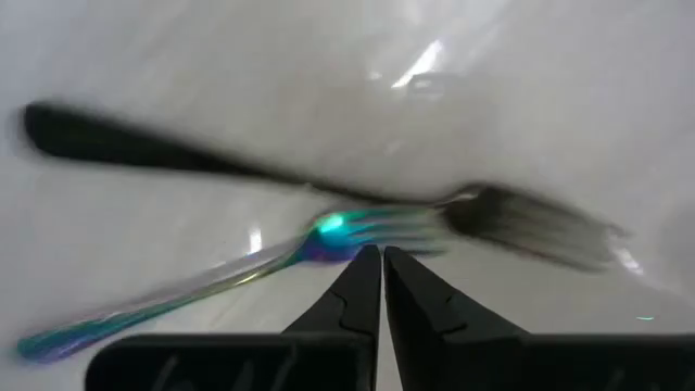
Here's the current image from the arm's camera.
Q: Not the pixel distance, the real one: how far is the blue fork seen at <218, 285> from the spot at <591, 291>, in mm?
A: 171 millimetres
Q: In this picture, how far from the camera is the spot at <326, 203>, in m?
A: 0.131 metres
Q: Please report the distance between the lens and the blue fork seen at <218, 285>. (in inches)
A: 5.6 inches
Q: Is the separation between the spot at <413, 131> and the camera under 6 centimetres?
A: nope
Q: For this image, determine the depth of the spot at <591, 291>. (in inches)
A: 6.6 inches
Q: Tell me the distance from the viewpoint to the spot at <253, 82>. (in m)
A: 0.110 metres
